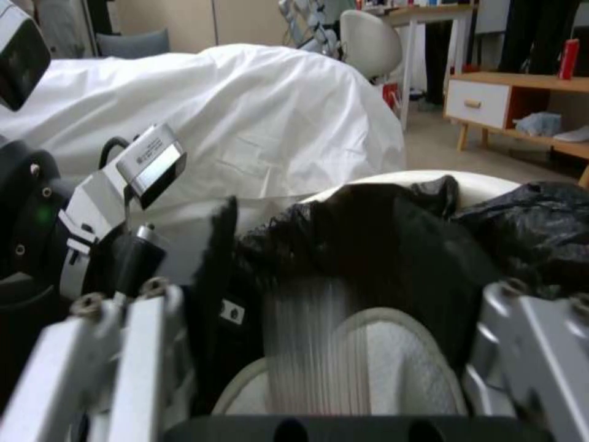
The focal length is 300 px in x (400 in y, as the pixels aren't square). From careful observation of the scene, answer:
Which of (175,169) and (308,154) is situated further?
(308,154)

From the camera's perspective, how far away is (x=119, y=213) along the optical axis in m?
0.209

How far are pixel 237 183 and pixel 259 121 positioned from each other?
79 millimetres

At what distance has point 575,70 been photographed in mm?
1527

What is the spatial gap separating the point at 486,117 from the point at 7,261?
2.125m

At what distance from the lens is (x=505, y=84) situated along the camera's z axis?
5.354ft

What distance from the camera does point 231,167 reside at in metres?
0.448

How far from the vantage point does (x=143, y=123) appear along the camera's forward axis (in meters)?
0.438

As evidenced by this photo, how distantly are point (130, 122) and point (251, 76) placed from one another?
18.5cm

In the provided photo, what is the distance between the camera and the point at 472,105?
1.849 metres

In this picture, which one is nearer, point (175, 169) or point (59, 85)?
point (175, 169)

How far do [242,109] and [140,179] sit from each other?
0.831ft

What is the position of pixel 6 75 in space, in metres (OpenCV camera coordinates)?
(-0.199, -0.077, 0.205)

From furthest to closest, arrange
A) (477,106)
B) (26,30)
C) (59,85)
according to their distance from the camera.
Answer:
(477,106), (59,85), (26,30)

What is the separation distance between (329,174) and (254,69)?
6.75 inches

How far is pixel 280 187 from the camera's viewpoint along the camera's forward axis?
0.463 metres

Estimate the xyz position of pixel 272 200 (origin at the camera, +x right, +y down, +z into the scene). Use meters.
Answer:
(-0.035, -0.026, 0.470)

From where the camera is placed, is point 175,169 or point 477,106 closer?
point 175,169

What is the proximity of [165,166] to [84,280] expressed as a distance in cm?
8.0

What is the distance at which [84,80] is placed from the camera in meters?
0.445

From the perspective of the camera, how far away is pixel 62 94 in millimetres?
429

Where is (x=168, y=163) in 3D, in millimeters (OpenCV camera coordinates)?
(-98, -34, 230)

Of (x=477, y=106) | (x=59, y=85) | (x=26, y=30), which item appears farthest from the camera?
(x=477, y=106)
